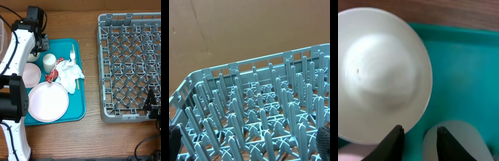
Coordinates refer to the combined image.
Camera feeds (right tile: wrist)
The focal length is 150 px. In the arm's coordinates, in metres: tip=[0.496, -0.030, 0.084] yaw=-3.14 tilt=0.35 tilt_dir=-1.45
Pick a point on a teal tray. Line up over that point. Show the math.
Teal tray: at (492, 76)
Where the gripper would land: (421, 113)
Gap right in the image ~ 0.080 m
Gap up in the image ~ 0.032 m
Image right, in the arm's axes = (cos(yaw), sin(yaw)) = (cos(-3.14), sin(-3.14)) = (-1.000, -0.002)
Image up, in the arm's axes = (-sin(yaw), cos(yaw)) = (0.002, -1.000)
Move = gap right * image right + gap up * image up = 0.080 * (-1.000, -0.002) + 0.032 * (0.002, -1.000) = (-0.080, -0.032) m
Target = tip + move = (0.496, -0.030) + (-0.080, -0.032) = (0.416, -0.062) m
Distance to move = sqrt((-0.080)**2 + (-0.032)**2) = 0.086 m
Lined up before moving (within 0.02 m)? 0.086 >= 0.02, so no
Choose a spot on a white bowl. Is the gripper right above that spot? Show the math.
White bowl: at (366, 76)
Where the gripper would land: (421, 113)
Gap right in the image ~ -0.067 m
Gap up in the image ~ 0.029 m
Image right, in the arm's axes = (cos(yaw), sin(yaw)) = (cos(-3.14), sin(-3.14)) = (-1.000, -0.002)
Image up, in the arm's axes = (-sin(yaw), cos(yaw)) = (0.002, -1.000)
Move = gap right * image right + gap up * image up = -0.067 * (-1.000, -0.002) + 0.029 * (0.002, -1.000) = (0.067, -0.029) m
Target = tip + move = (0.496, -0.030) + (0.067, -0.029) = (0.563, -0.059) m
Distance to move = sqrt(0.067**2 + (-0.029)**2) = 0.073 m
Lined up (within 0.02 m)? 0.073 >= 0.02, so no
